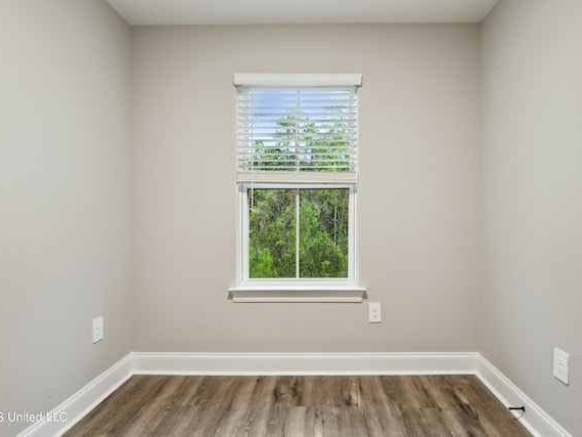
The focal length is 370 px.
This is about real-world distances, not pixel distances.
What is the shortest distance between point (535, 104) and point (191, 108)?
6.79ft

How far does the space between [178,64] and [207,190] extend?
886 mm

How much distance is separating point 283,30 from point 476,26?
1316mm

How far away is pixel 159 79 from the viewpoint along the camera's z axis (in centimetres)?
258

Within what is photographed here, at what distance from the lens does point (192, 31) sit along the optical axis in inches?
101

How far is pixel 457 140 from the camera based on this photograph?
8.15ft

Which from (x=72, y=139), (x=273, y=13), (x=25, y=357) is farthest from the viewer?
(x=273, y=13)

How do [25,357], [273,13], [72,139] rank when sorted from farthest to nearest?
[273,13] > [72,139] > [25,357]

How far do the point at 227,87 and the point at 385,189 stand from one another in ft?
4.24

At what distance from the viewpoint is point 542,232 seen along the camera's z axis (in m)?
1.79

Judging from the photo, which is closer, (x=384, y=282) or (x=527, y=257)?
(x=527, y=257)

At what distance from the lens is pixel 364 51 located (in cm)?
251

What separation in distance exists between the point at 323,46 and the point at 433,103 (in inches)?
33.3

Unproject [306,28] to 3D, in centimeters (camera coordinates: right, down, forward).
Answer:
(11, -130, 252)

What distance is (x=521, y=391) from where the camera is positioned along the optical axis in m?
1.97

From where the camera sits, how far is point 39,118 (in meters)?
1.77

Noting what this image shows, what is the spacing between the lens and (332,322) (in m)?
2.54

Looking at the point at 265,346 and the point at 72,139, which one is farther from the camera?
the point at 265,346

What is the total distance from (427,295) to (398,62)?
161 cm

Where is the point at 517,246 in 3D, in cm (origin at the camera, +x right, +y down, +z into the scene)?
(127, 16, 203)

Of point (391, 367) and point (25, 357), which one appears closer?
point (25, 357)

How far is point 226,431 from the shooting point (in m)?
1.87

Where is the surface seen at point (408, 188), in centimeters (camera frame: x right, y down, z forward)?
(81, -20, 251)
